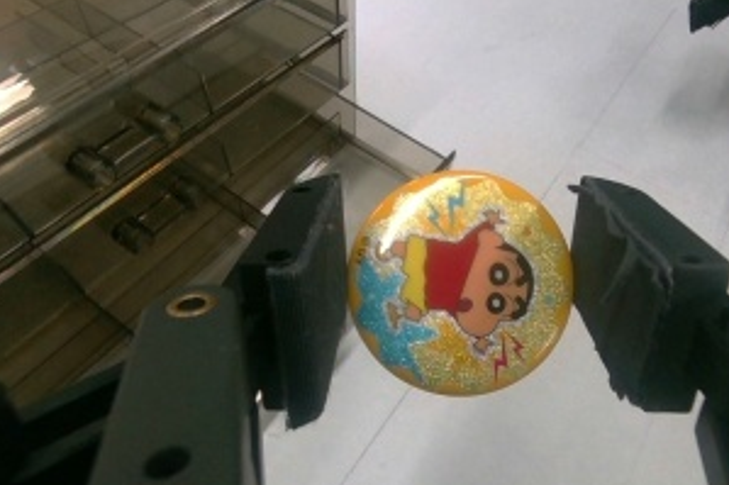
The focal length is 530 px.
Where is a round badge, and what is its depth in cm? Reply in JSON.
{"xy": [462, 259], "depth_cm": 9.3}
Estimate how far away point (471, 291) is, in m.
0.092
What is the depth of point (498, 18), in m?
0.370
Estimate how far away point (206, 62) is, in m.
0.179
